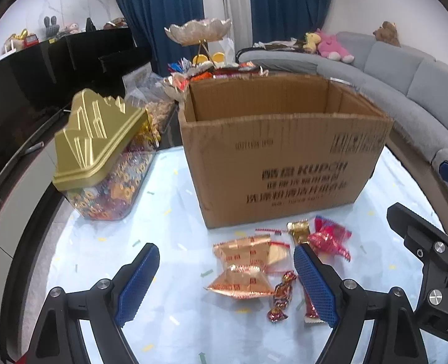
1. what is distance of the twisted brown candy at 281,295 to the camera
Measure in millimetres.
I'd say 159 millimetres.
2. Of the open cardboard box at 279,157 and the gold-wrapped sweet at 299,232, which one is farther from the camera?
the gold-wrapped sweet
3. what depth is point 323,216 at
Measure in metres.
Close to 0.24 metres.
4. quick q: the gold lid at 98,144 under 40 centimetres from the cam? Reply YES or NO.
YES
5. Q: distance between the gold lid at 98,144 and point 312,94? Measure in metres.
That's roughly 0.33 metres.
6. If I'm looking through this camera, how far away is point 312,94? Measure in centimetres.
Looks like 26 centimetres.
